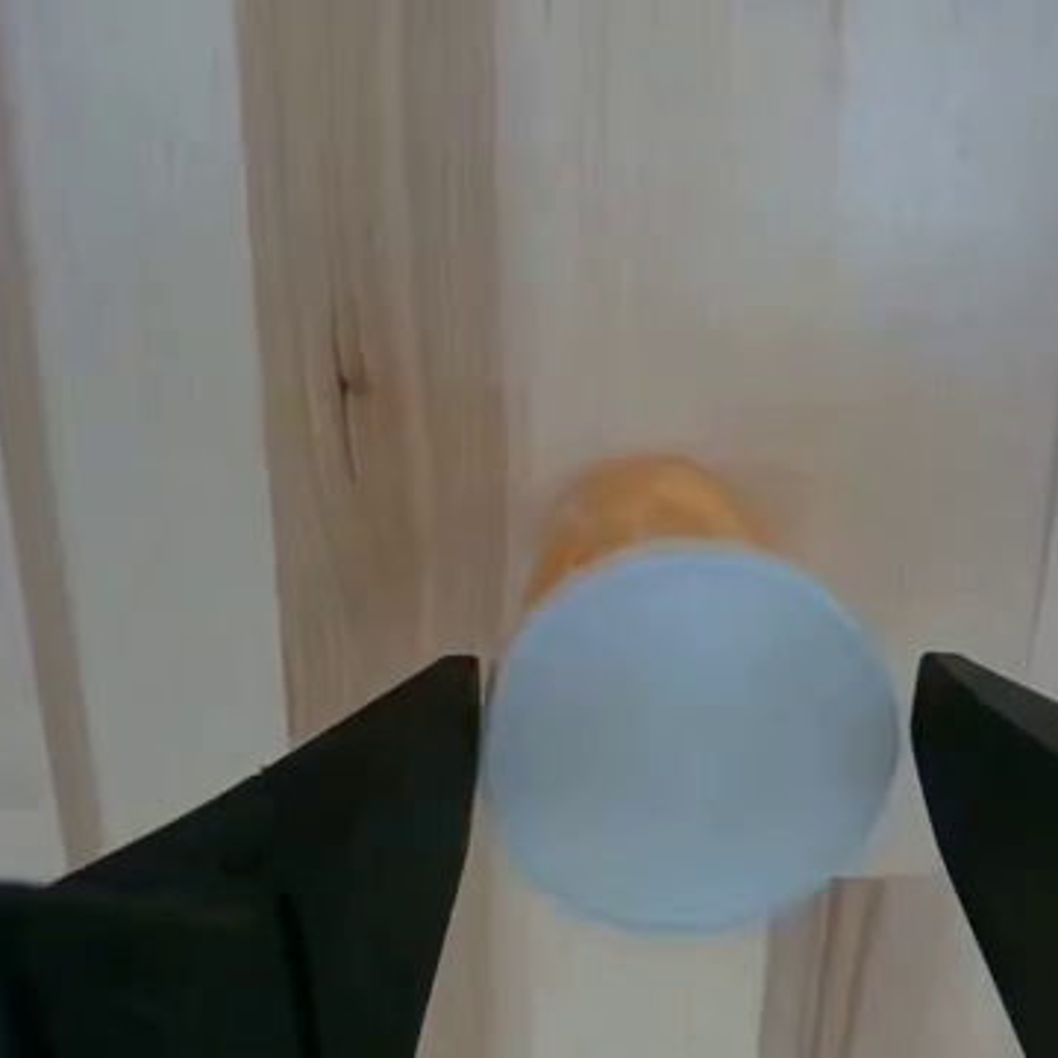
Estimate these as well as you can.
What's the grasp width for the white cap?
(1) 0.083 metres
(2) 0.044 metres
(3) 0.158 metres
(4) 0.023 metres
(2) 0.044 metres
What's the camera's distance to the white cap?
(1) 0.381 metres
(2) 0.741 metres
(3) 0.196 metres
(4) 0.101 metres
(4) 0.101 metres
